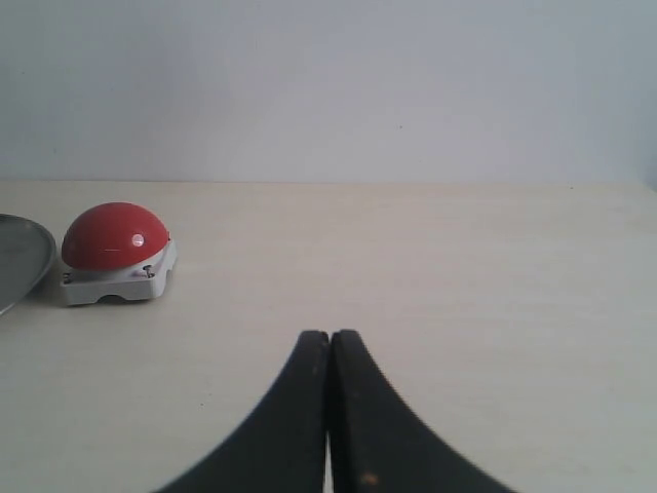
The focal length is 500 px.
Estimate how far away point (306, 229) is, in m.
0.601
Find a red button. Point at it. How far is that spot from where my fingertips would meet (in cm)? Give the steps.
Where the fingertips would meet: at (324, 360), depth ~ 12.0 cm
Red button: at (115, 235), depth ~ 45.8 cm
Forward = object depth - fingertip depth = 45.8 - 12.0 = 33.8 cm
Right of the fingertips ~ -19.0 cm
Down from the fingertips ~ -2.4 cm
Straight-line distance = sqrt(forward**2 + right**2 + down**2) = sqrt(33.8**2 + (-19.0)**2 + (-2.4)**2) = 38.8 cm
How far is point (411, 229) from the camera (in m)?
0.605
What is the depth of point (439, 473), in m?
0.064
